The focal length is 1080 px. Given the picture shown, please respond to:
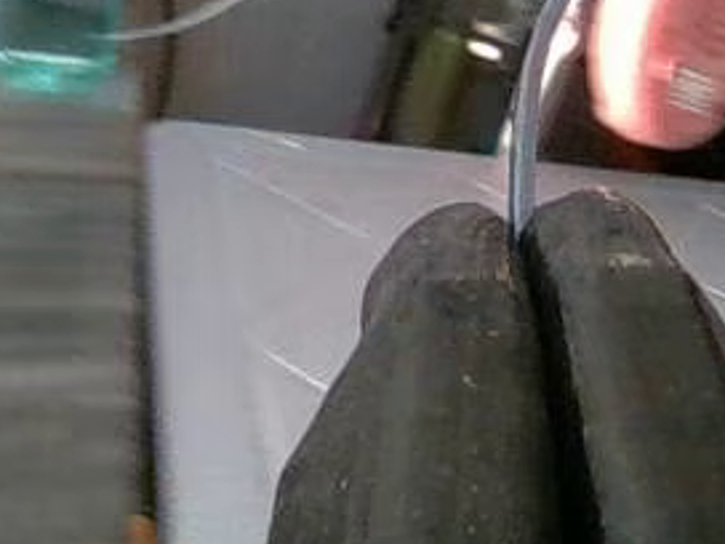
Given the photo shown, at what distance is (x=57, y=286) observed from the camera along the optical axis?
1.285ft

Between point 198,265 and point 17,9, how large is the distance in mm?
195

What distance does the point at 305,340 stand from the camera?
15.72 inches

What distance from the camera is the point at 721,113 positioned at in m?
0.57

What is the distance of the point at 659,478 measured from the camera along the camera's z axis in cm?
6.1

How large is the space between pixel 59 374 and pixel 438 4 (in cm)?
53.7

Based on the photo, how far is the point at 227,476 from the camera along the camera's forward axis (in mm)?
324

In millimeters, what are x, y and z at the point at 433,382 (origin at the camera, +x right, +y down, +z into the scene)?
(4, 7, 67)

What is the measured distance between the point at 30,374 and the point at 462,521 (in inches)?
12.03

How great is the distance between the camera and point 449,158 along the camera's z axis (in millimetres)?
600

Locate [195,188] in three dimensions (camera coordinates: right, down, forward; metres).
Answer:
(-0.076, -0.040, 0.497)

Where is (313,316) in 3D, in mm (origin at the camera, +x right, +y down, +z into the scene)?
(-18, 16, 416)

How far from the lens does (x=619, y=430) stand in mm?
64

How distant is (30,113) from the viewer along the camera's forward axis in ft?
1.71

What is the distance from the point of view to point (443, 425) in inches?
2.52

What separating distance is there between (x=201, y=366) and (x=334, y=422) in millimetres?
307
